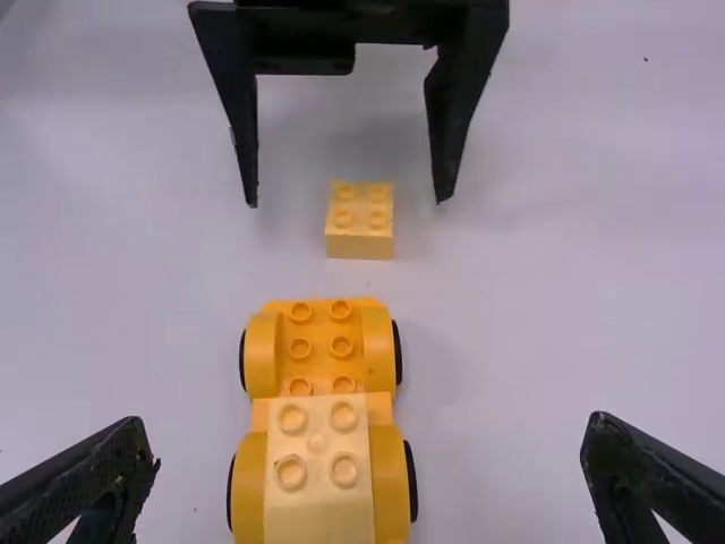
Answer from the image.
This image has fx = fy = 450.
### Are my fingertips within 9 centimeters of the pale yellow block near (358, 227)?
no

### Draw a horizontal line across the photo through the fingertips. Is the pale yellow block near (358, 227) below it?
no

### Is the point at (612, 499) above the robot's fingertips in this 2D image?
no

